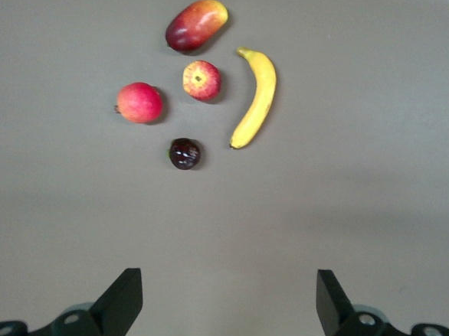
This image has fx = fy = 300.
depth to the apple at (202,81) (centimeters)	51.9
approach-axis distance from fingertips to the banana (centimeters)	40.1
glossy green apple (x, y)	no glossy green apple visible
